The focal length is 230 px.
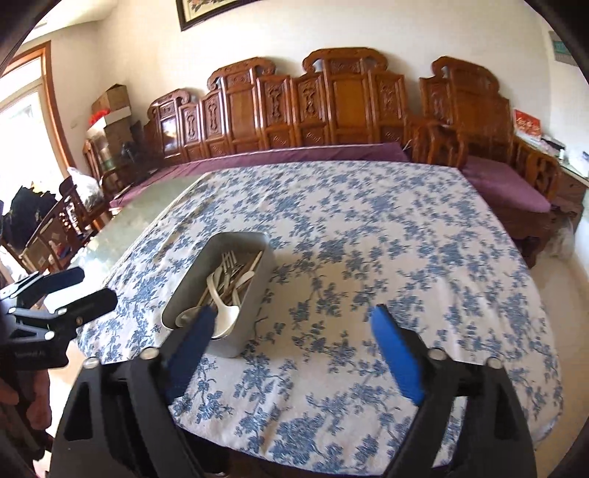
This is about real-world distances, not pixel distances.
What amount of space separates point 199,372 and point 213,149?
159.2 centimetres

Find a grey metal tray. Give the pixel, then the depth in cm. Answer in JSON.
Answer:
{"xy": [263, 274], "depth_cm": 34.4}

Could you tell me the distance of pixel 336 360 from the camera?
254 mm

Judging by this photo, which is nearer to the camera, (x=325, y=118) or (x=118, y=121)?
(x=325, y=118)

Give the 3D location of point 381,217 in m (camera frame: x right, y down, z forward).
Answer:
(0.191, -0.067, 0.460)

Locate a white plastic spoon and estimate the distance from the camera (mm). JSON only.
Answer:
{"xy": [226, 316], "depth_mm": 297}

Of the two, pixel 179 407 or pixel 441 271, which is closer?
pixel 179 407

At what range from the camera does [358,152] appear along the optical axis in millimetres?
1085

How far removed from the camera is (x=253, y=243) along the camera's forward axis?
407mm

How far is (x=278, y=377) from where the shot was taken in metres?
0.25

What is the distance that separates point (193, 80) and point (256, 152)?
84.0 cm

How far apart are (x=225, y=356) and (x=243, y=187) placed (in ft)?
1.76

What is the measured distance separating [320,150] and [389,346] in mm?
1249

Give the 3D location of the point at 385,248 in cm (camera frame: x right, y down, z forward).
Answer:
(16.8, -0.1, 39.0)

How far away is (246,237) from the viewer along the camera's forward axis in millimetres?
404

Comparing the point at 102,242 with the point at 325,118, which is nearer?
the point at 102,242

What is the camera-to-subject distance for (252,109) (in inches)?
50.65

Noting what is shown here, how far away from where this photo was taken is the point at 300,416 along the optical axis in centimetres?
20.5

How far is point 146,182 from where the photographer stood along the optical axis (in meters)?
1.43
